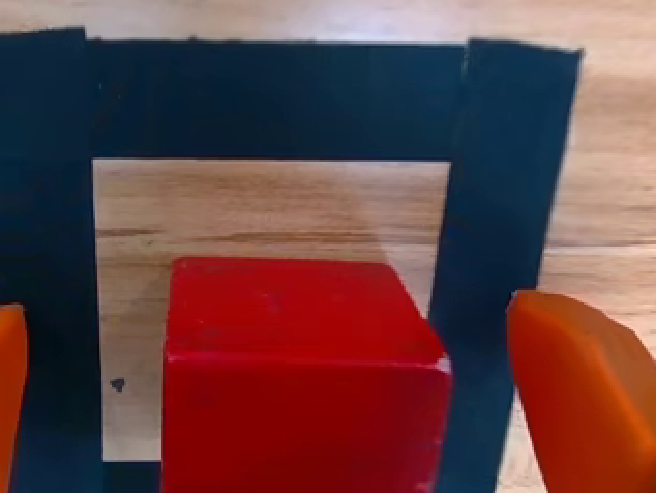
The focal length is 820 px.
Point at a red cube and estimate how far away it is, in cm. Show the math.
Position in the image: (296, 394)
Opposite edges: (164, 396), (448, 405)
Apparent span = √((448 - 164)² + (405 - 396)²) = 284 px
Physical span ≈ 3.8 cm
Distance = focal length × physical span / apparent span = 820 × 3.8 / 284 = 11.0 cm
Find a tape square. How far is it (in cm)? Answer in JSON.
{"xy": [38, 280], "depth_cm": 15.0}
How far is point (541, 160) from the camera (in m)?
0.14
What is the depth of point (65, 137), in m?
0.14
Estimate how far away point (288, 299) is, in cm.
12.7
